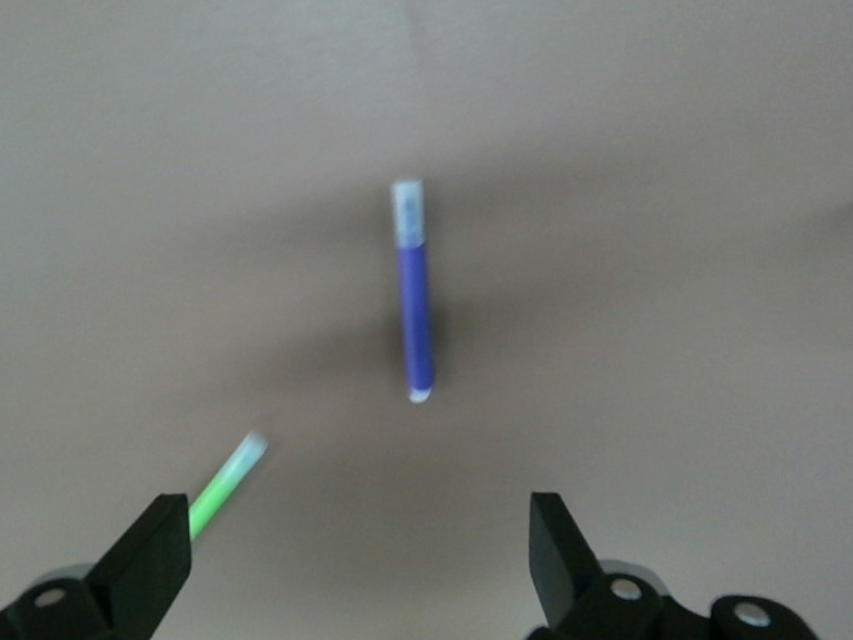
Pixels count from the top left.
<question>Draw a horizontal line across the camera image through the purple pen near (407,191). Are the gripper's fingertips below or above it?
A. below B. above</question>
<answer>A</answer>
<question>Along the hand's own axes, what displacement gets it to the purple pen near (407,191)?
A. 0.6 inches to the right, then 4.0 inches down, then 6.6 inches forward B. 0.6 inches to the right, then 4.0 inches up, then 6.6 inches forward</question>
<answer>B</answer>
